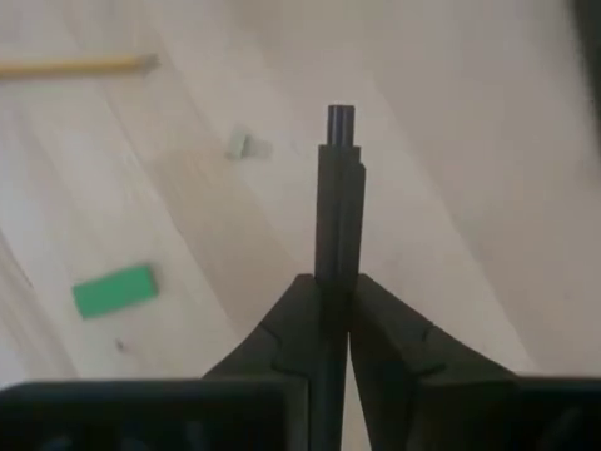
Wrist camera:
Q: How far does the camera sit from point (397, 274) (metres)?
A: Approximately 0.233 m.
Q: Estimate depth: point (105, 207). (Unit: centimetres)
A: Approximately 24.0 cm.
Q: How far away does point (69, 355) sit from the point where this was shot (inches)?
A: Approximately 9.5 in.
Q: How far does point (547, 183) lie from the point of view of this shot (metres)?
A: Approximately 0.229 m.
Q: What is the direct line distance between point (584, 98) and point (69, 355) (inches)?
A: Approximately 13.3 in.
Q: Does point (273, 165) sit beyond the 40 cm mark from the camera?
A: Nope.
